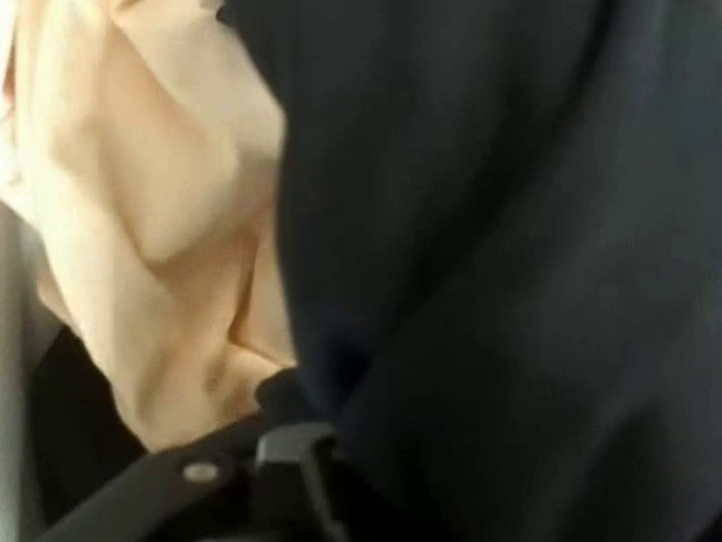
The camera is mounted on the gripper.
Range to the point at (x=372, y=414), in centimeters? 10.3 centimeters
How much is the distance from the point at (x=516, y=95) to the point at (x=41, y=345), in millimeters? 277 millimeters
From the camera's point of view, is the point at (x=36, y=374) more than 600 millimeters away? no
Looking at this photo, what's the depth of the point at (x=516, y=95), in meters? 0.097 meters
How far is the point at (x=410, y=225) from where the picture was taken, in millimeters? 100 millimeters
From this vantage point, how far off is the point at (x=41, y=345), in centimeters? 34.1 centimeters
